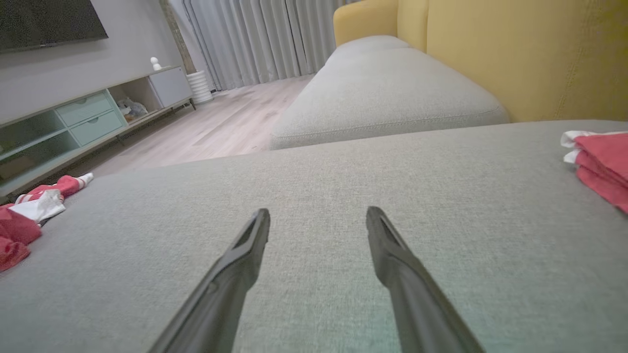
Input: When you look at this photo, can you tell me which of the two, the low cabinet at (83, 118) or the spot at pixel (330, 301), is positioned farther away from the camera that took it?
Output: The low cabinet at (83, 118) is the farther one.
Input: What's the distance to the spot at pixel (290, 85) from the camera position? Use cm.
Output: Around 295.9 cm.
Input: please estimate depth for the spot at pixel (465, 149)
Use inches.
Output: Looks like 11.3 in.
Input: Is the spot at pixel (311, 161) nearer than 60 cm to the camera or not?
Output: yes
